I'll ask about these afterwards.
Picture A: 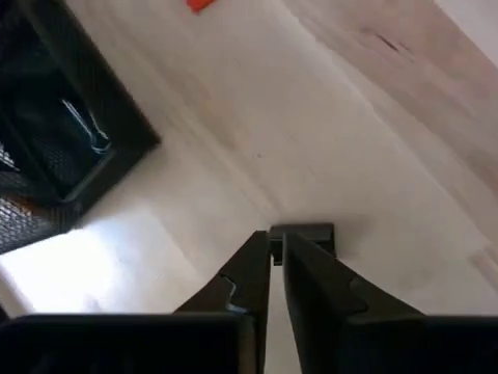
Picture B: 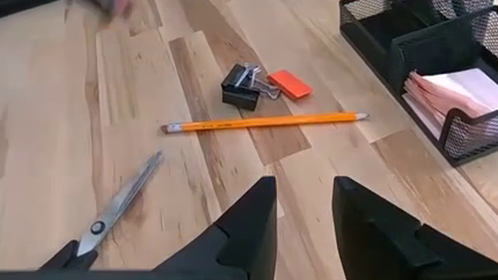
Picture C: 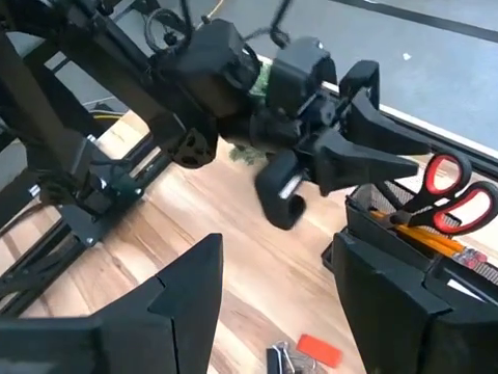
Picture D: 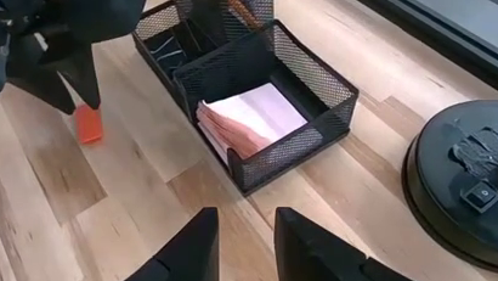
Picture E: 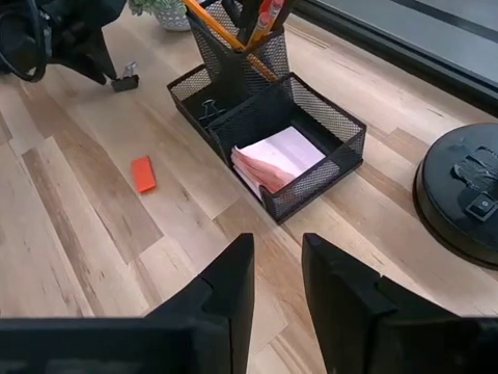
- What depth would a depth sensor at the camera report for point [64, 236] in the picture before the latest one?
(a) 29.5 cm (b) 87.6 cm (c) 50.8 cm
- a
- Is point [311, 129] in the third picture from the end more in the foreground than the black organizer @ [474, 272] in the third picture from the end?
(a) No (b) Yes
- b
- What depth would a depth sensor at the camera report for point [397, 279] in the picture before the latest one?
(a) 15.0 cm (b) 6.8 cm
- b
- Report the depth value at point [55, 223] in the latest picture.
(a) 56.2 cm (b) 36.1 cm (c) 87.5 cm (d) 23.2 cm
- b
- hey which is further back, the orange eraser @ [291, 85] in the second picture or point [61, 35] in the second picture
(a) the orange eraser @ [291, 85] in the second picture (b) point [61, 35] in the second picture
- b
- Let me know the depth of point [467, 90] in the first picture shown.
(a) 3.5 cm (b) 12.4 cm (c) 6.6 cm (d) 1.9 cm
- b
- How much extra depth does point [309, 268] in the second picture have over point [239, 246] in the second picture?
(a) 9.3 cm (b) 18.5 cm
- b
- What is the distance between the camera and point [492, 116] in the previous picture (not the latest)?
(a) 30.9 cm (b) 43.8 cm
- a
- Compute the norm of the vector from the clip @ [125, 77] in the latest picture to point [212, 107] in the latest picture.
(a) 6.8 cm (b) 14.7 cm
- b
